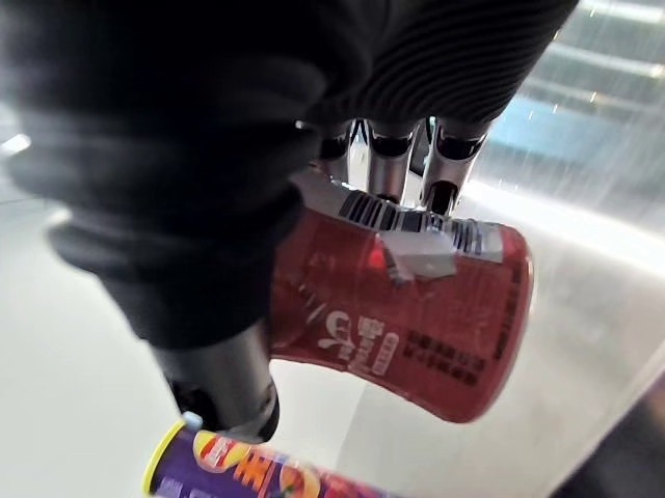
Is the point at [325, 212] less than 0.2 meters out from the lens?
(A) Yes
(B) No
Answer: A
How much farther away does the point at [436, 322] sit than the point at [89, 174]?
(A) 0.021 meters
(B) 0.045 meters
Answer: B
distance from camera to the point at [432, 377]?
(A) 0.090 meters
(B) 0.060 meters
Answer: A
Which of the point at [508, 86] and the point at [245, 170] is at the front, depth-wise?
(A) the point at [245, 170]
(B) the point at [508, 86]
Answer: A
